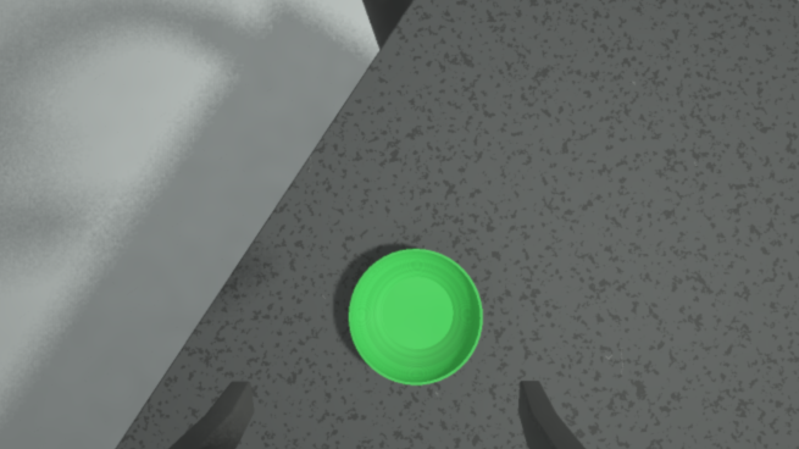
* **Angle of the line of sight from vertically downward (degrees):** 7 deg
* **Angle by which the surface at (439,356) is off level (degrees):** 43 deg
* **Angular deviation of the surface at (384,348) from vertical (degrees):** 48 deg
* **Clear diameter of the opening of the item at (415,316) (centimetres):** 11 centimeters
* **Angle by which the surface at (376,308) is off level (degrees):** 39 deg
